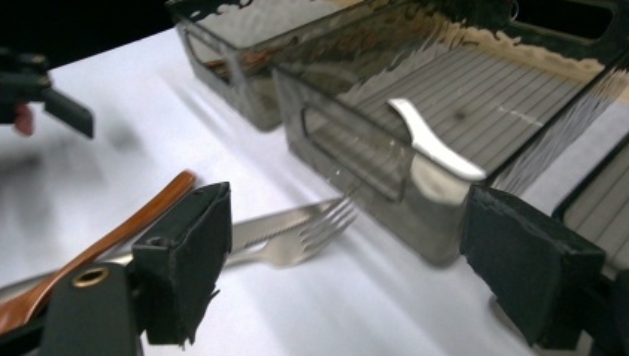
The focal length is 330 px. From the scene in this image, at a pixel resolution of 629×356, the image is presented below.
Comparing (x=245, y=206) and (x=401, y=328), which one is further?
(x=245, y=206)

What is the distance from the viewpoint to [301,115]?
20.9 cm

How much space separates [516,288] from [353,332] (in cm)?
10.9

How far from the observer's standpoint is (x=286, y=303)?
0.18 metres

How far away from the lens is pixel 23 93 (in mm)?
230

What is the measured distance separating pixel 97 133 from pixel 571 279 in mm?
361

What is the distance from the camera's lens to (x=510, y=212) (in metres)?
0.07

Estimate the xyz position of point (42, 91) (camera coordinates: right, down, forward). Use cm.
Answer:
(-20.0, -6.4, 23.6)

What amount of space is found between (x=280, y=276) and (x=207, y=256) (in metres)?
0.12

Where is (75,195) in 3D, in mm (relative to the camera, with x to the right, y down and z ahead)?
(-188, 14, 252)

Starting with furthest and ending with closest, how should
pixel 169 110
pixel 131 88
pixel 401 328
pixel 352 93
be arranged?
pixel 131 88 > pixel 169 110 > pixel 352 93 > pixel 401 328

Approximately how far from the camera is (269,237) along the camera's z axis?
0.20 metres

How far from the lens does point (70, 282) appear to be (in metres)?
0.06

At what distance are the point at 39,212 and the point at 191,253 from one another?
10.01 inches

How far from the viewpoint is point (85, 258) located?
0.639 feet

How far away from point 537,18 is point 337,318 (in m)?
0.32

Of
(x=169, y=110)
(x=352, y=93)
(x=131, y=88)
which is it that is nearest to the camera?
(x=352, y=93)

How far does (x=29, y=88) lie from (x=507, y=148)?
35.1cm

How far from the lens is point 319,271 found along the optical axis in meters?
0.19

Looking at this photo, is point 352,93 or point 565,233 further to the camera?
point 352,93

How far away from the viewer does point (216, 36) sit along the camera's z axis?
0.801 ft

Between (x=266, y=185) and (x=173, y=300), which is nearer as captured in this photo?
(x=173, y=300)

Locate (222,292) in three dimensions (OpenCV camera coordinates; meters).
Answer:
(-0.053, 0.066, 0.186)
